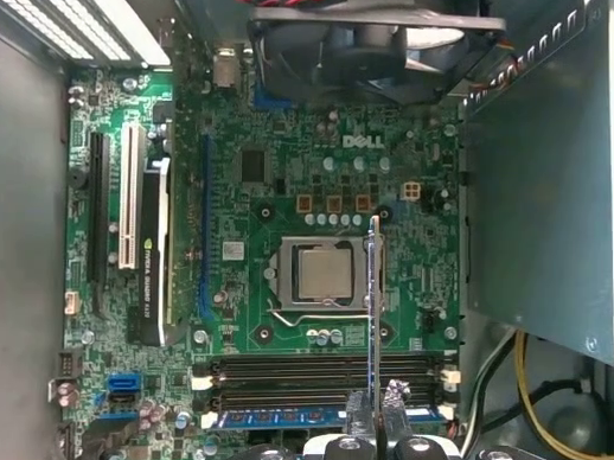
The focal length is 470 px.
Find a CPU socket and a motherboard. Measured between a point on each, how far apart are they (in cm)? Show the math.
CPU socket: pixel (319, 275), depth ≈ 29.2 cm
Motherboard: pixel (222, 203), depth ≈ 29.4 cm
Offset across the image ≈ 7.6 cm
Depth offset = 29.4 − 29.2 = 0.2 cm
Straight-line distance = √(offset across the image² + depth offset²) = √(7.6² + 0.2²) = 7.6 cm
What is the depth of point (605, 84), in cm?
17.2
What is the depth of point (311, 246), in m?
0.293
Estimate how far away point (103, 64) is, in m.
0.285
